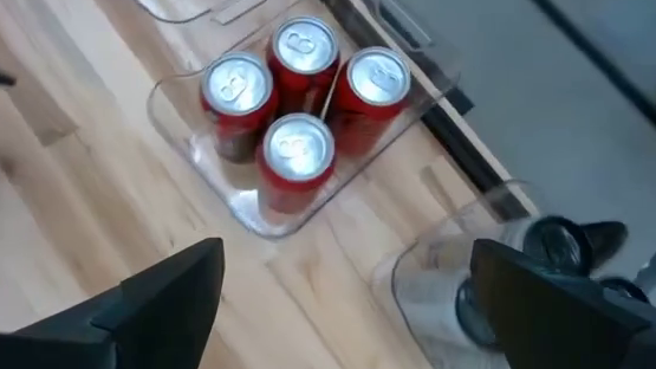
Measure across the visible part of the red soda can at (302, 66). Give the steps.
True size ~ 5.7 cm
Opposite edges: (268, 66), (338, 66)
Apparent size = 338 - 268 = 70 px
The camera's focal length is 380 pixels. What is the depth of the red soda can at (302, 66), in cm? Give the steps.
Distance = focal length * true size / apparent size = 380 * 5.7 / 70 = 30.9 cm
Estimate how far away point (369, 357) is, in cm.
38.4
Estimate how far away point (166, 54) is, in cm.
42.8
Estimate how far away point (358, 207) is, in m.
0.42
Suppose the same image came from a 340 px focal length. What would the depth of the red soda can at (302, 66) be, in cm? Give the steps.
Distance = focal length * true size / apparent size = 340 * 5.7 / 70 = 27.7 cm
